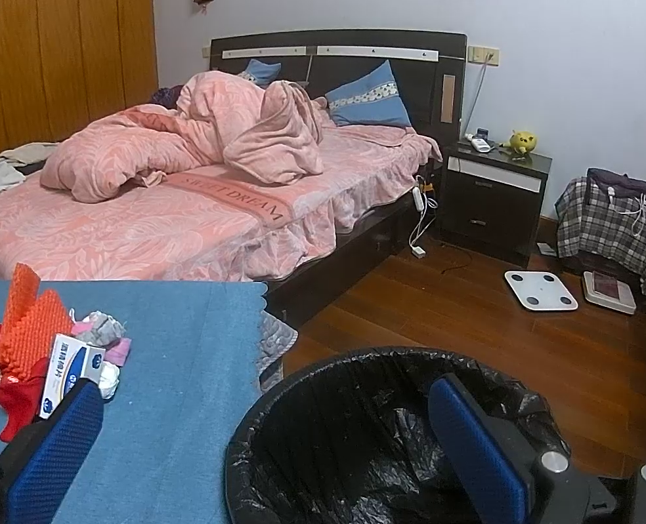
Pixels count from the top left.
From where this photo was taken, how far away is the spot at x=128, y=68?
Roughly 307.8 centimetres.
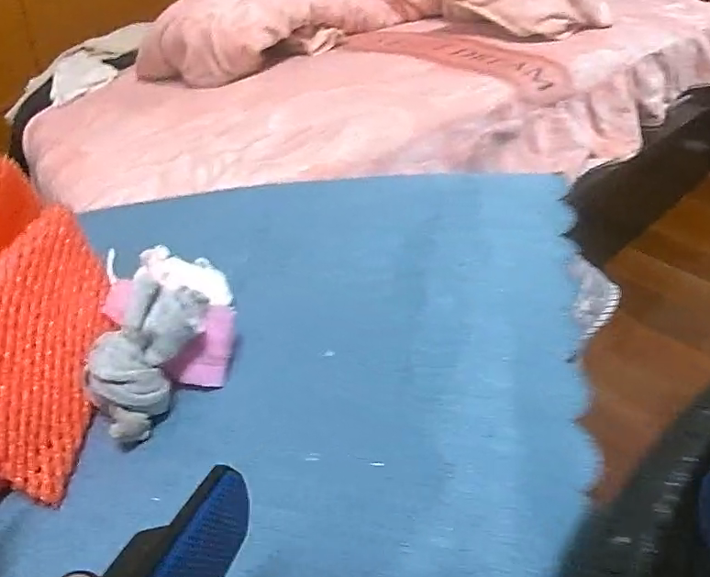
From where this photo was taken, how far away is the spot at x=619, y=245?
Roughly 108.8 centimetres.
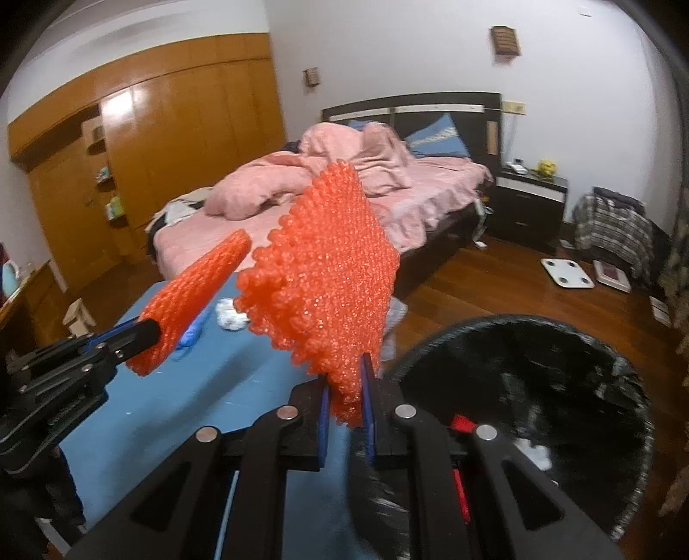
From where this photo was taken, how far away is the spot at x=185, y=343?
Roughly 36.1 centimetres.
